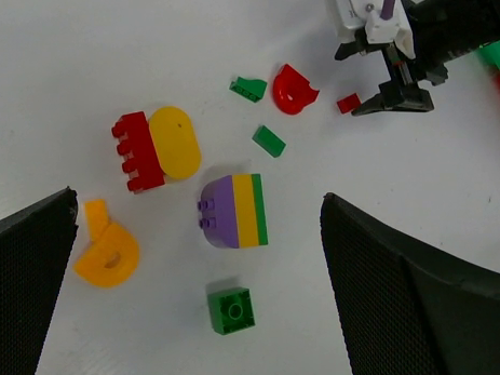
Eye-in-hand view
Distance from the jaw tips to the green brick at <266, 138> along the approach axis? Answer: Approximately 196 mm
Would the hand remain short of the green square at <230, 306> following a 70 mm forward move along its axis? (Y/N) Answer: N
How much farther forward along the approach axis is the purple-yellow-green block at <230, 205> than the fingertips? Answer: Approximately 114 mm
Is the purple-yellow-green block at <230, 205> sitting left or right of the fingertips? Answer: Right
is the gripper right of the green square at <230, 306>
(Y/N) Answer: N
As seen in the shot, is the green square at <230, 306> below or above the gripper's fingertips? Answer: Below
